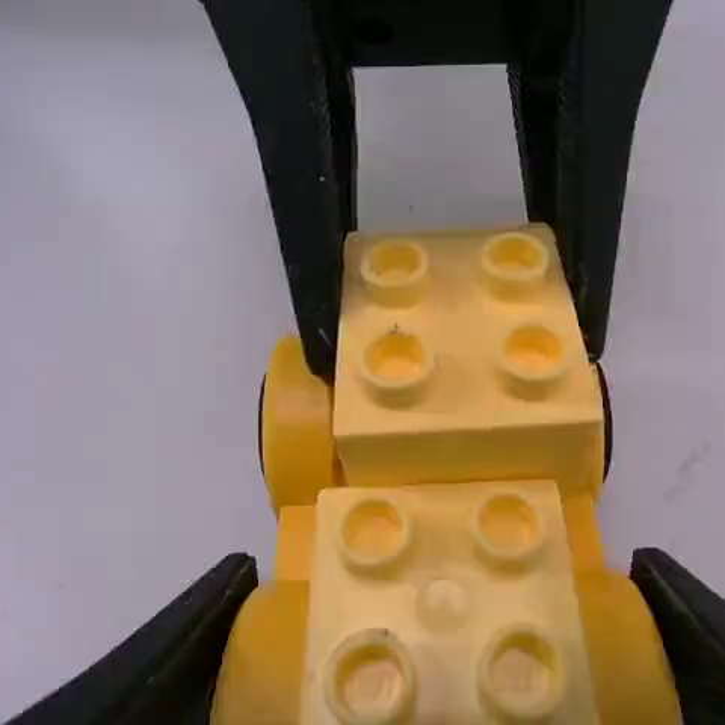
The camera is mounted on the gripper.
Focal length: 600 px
[request] What vertical jog, in the gripper frame, puts the fingertips in line with the small yellow block at 296,520? Give it in centimetres.
[reply] up by 1.0
[request] Estimate depth: the small yellow block at 296,520. Give it in centimetres. Just the number.
[reply] 9.4
[request] which way to nudge the arm for the small yellow block at 296,520, left or right
[reply] left
